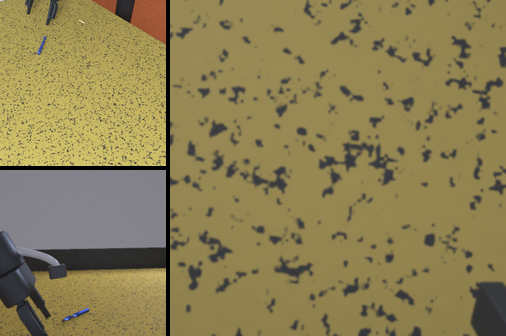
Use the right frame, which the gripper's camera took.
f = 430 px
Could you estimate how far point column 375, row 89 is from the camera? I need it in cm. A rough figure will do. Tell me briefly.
Looking through the camera, point column 375, row 89 is about 14 cm away.
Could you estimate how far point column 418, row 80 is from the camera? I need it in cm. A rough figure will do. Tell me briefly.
Looking through the camera, point column 418, row 80 is about 14 cm away.
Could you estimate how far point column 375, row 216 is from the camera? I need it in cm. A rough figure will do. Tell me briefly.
Looking through the camera, point column 375, row 216 is about 13 cm away.
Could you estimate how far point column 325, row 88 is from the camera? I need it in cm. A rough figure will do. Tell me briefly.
Looking through the camera, point column 325, row 88 is about 14 cm away.
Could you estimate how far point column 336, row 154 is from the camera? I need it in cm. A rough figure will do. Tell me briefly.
Looking through the camera, point column 336, row 154 is about 13 cm away.
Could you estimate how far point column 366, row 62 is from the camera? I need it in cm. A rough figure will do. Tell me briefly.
Looking through the camera, point column 366, row 62 is about 14 cm away.
